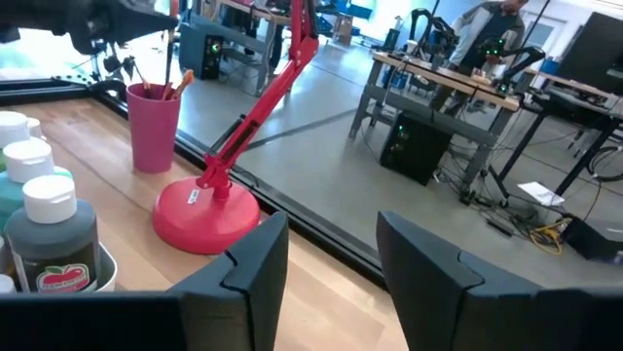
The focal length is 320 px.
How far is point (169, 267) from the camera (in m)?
0.376
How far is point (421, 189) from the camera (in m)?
2.590
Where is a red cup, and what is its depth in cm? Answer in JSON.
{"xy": [152, 112], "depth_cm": 46.0}
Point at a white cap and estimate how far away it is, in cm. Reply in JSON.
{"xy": [29, 161], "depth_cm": 22.7}
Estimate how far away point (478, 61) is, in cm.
295.8
